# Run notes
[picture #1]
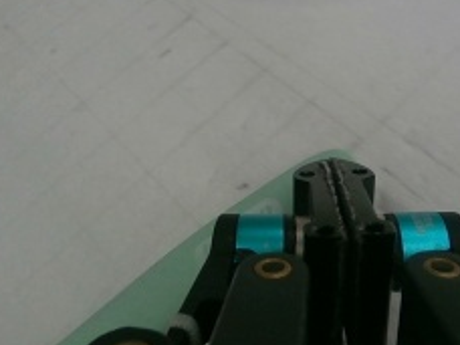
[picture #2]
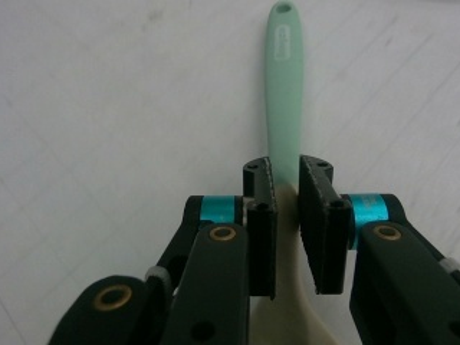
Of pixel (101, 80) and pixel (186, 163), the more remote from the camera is pixel (101, 80).
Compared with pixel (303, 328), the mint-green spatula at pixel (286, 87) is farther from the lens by 5.2cm.
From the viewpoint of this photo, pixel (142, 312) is 5.3cm away.
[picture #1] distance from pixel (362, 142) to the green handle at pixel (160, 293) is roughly 6.5cm
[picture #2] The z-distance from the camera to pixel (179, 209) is 12.8cm.
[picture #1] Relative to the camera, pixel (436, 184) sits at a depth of 10.6cm.
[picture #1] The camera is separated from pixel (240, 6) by 15.3cm.
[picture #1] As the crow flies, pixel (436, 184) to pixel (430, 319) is 5.7cm.
